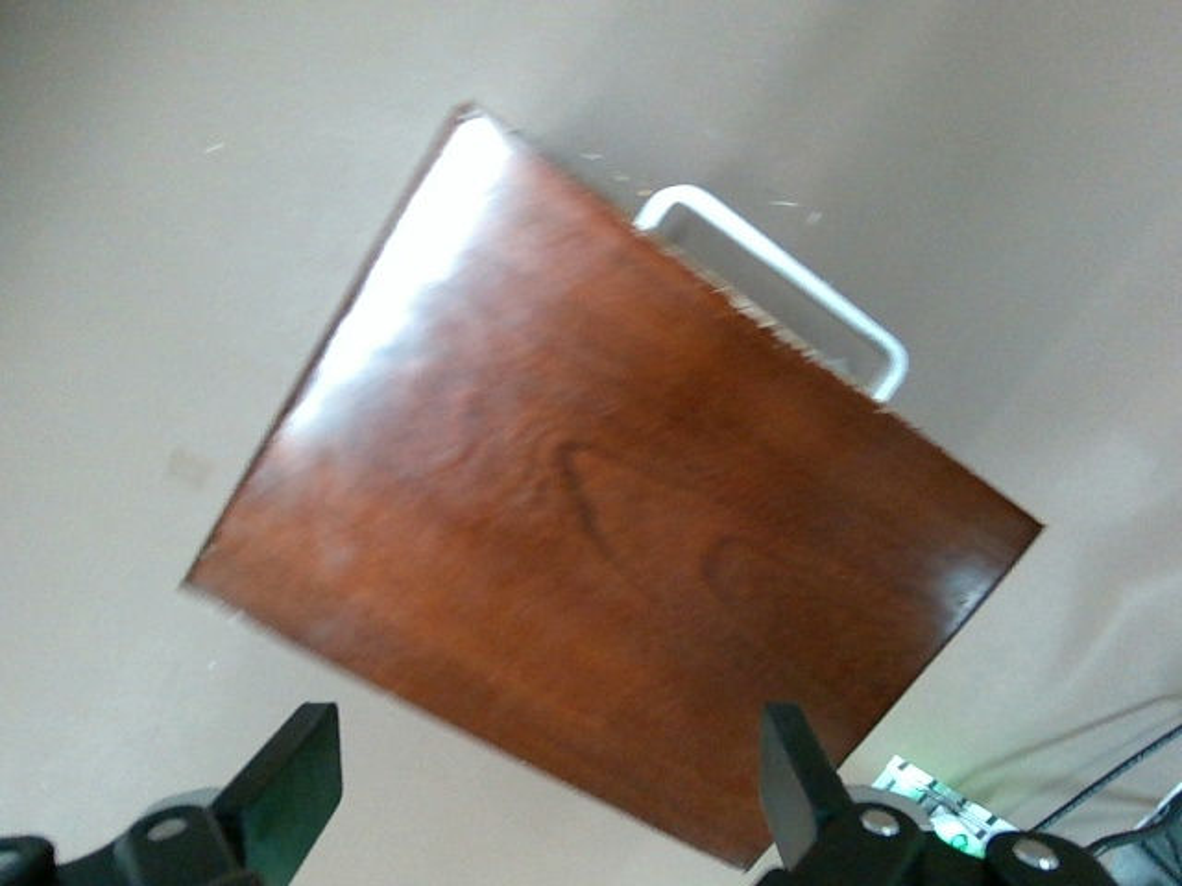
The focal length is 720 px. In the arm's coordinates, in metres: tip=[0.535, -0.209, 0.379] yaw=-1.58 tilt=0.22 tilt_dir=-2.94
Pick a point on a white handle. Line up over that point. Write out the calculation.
White handle: pixel (699, 202)
Where the gripper would land: (555, 470)
Gap right in the image ≈ 0.104 m
Gap up in the image ≈ 0.122 m
Image right, in the arm's axes = (cos(yaw), sin(yaw)) = (cos(-1.58), sin(-1.58)) = (-0.009, -1.000)
Image up, in the arm's axes = (-sin(yaw), cos(yaw)) = (1.000, -0.009)
Move = gap right × image right + gap up × image up = 0.104 × (-0.009, -1.000) + 0.122 × (1.000, -0.009) = (0.121, -0.105) m
Goal = tip + move = (0.535, -0.209) + (0.121, -0.105) = (0.656, -0.314) m
Distance to move = √(0.121² + (-0.105)²) = 0.160 m
Lined up already (within 0.02 m)? 0.160 ≥ 0.02, so no
